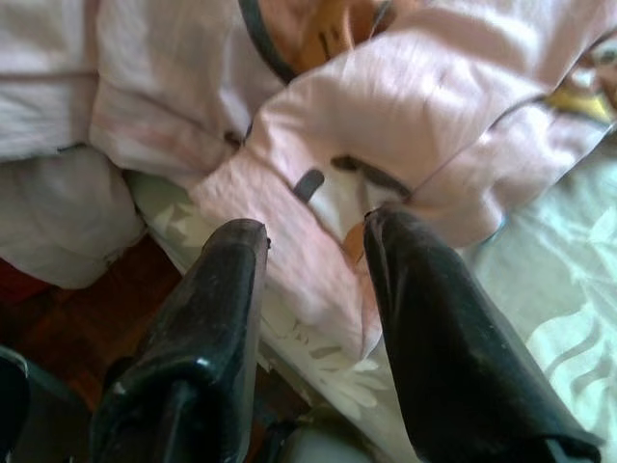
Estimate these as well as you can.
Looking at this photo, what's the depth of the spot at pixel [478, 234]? 18.2cm
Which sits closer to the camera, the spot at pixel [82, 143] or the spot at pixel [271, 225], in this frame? the spot at pixel [271, 225]
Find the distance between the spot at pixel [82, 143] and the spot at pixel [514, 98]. 25.2cm
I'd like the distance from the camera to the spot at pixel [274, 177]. 20.4cm
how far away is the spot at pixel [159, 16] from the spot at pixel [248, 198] 11.0cm
